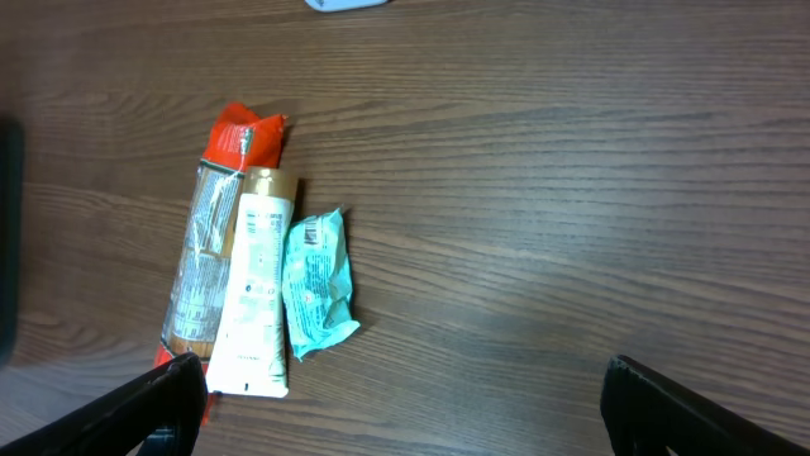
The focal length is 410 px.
The estimated width of the green packet at (317,278) is 5.9 cm.
The z-distance from the camera to the cream tube at (246,367) is 37.6 cm.
